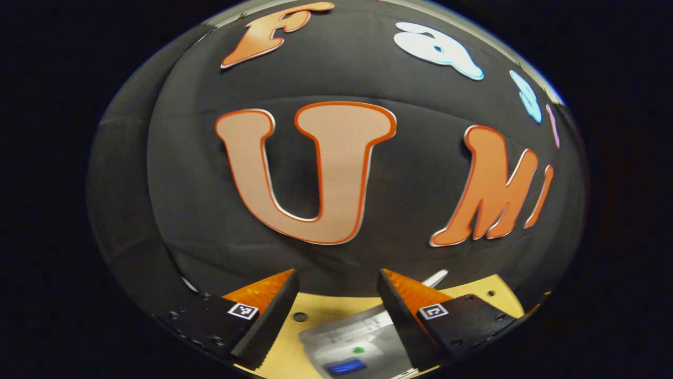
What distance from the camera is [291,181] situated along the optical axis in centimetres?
31.7

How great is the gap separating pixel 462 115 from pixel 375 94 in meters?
0.196

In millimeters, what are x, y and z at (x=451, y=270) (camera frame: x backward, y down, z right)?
(-416, 292, 384)

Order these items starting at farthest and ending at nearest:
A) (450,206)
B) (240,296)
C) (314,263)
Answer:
(314,263) → (450,206) → (240,296)

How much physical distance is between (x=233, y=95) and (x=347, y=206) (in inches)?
14.35

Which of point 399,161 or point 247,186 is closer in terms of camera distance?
point 399,161

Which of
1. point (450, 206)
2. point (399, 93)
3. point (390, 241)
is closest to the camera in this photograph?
point (399, 93)

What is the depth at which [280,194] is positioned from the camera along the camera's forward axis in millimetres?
331

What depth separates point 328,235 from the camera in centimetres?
35.1

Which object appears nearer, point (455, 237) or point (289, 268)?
point (455, 237)

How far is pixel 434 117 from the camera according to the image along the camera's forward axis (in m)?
0.250

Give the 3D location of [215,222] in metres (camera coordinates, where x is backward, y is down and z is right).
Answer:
(-0.360, 0.087, -0.328)

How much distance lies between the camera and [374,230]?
0.346m

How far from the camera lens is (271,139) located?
28.6 cm

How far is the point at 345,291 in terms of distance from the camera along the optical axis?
482 mm

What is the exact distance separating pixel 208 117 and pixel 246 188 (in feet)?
0.735

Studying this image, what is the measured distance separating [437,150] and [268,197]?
1.160ft

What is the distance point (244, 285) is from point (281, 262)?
0.902ft

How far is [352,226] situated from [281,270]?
0.295m

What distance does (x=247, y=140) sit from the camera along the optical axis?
0.934 feet

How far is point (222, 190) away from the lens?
0.341 metres

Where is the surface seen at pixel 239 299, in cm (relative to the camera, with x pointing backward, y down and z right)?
(-7.6, 7.9, -6.4)

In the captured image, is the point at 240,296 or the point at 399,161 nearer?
the point at 240,296
